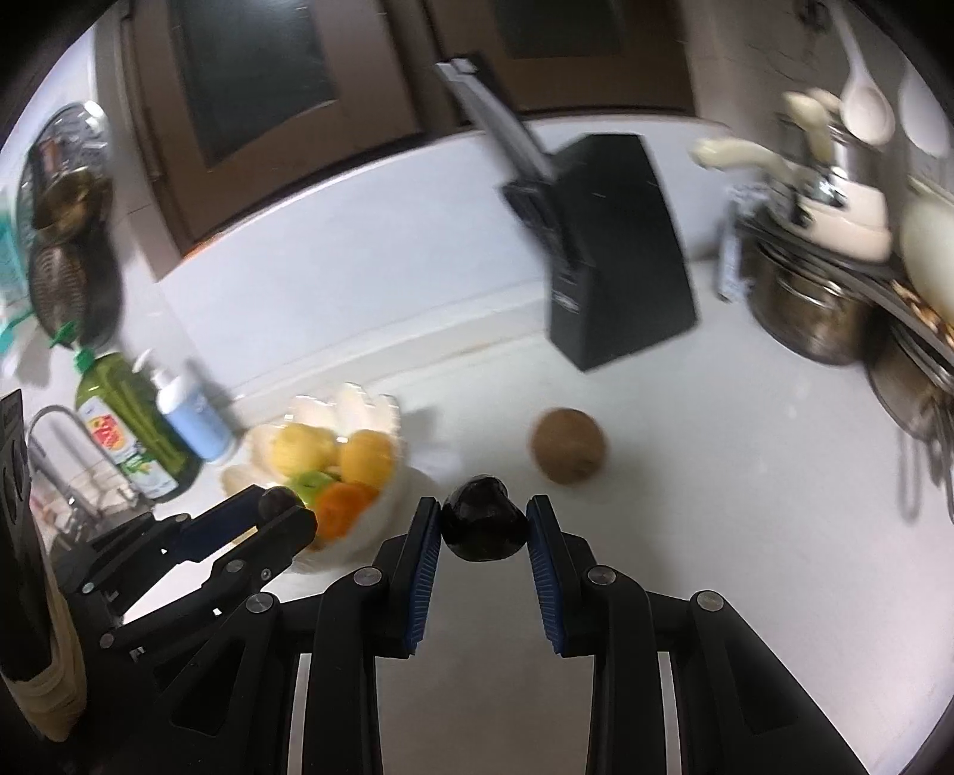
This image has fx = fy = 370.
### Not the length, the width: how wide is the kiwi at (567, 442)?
Approximately 53 millimeters.

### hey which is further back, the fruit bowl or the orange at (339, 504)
The fruit bowl.

